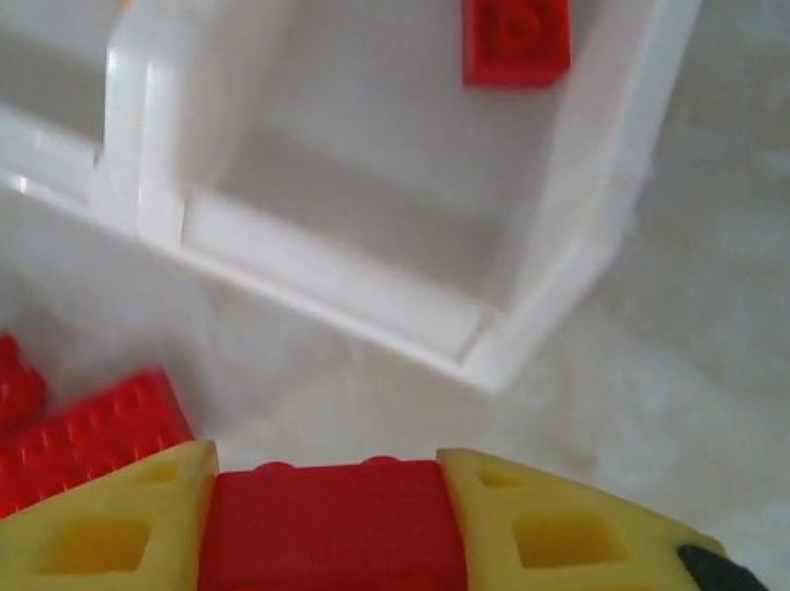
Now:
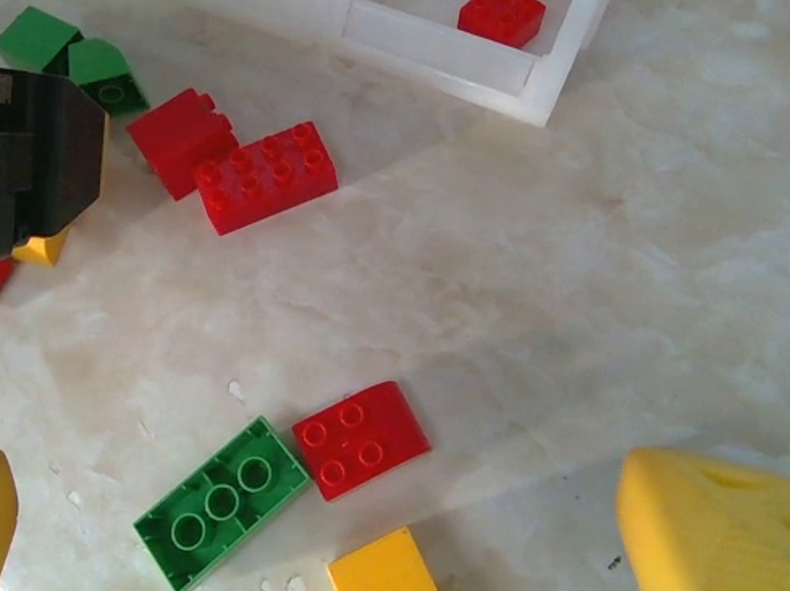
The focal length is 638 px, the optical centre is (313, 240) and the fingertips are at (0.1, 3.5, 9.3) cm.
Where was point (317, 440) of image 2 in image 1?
out of view
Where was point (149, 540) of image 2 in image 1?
out of view
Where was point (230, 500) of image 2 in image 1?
out of view
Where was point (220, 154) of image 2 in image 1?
[14, 424]
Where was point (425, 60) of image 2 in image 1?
[316, 291]
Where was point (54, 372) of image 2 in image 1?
out of view
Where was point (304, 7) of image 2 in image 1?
[111, 199]
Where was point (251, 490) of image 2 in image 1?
out of view
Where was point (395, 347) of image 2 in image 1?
out of view
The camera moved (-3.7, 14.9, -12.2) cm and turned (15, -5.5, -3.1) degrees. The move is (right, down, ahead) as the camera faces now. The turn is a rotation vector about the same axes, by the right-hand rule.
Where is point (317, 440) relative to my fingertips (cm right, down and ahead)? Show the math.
In image 1: out of view, so can't triangulate
Depth by eye ≈ 24.8 cm
Right of the camera = (x - centre x) × depth / focal length = (317 - 313) × 24.8 / 638 = 0.2 cm
Down from the camera = (y - centre y) × depth / focal length = (440 - 240) × 24.8 / 638 = 7.8 cm
From the fingertips = (right, down, depth) - fingertips = (0.2, 7.8, 24.8) - (0.1, 3.5, 9.3) = (0.1, 4.3, 15.5) cm
Would the fingertips close on that exact spot? no
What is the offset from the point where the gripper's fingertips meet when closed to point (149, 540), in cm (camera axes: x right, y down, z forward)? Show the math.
In image 1: out of view, so can't triangulate
Depth by eye ≈ 23.8 cm
Right of the camera = (x - centre x) × depth / focal length = (149 - 313) × 23.8 / 638 = -6.1 cm
Down from the camera = (y - centre y) × depth / focal length = (540 - 240) × 23.8 / 638 = 11.2 cm
From the fingertips = (right, down, depth) - fingertips = (-6.1, 11.2, 23.8) - (0.1, 3.5, 9.3) = (-6.2, 7.7, 14.5) cm
Would the fingertips close on that exact spot? no
